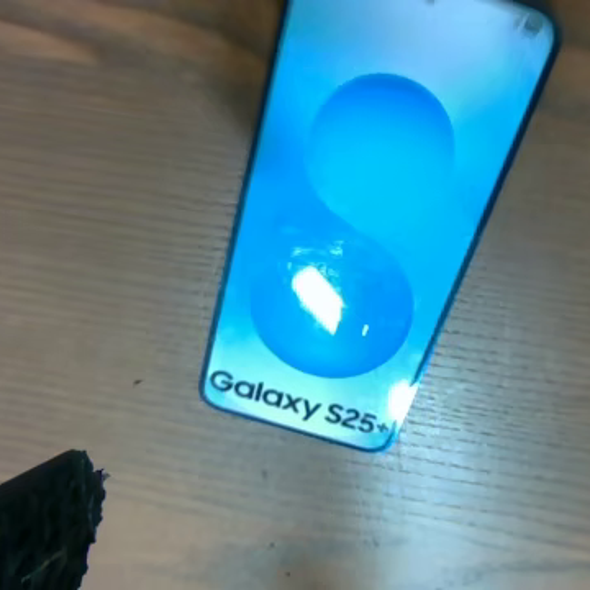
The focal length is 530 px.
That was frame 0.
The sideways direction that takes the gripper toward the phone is right.
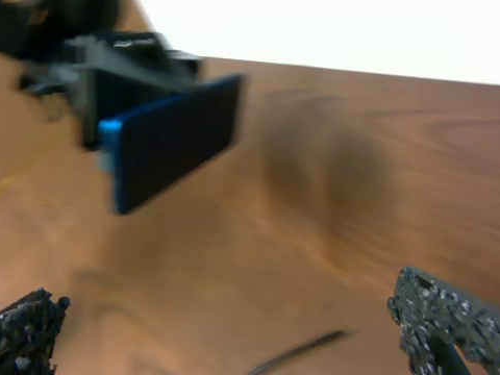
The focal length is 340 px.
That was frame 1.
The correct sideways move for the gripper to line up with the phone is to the left.
